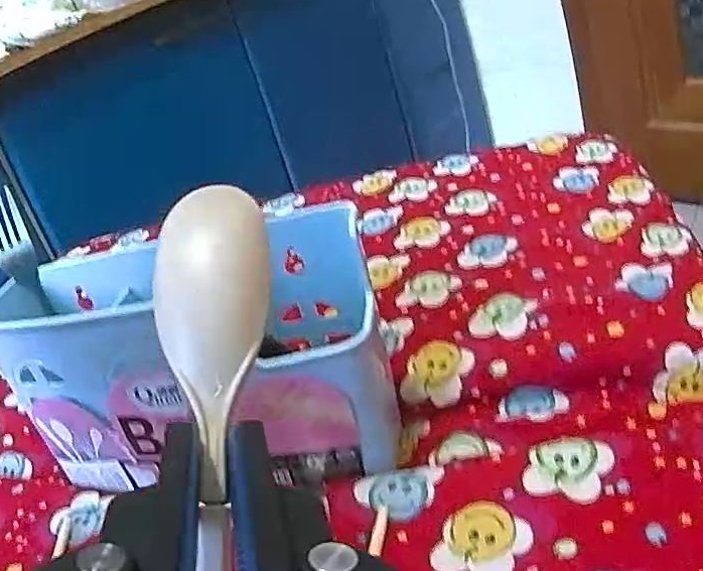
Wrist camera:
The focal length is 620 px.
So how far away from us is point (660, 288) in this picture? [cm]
about 32.1 centimetres
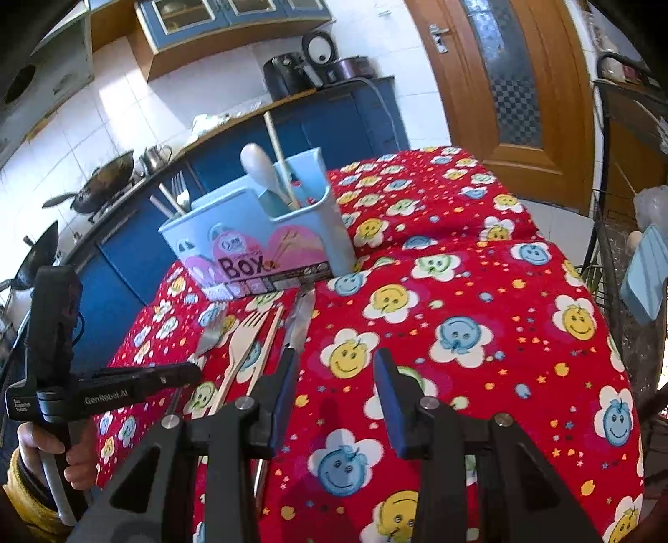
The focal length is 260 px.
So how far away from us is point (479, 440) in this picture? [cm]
about 6.1 centimetres
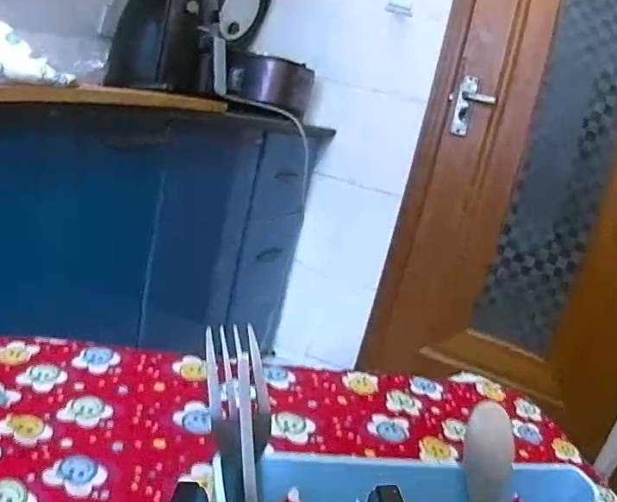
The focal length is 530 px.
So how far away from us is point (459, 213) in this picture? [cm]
about 150.2 centimetres
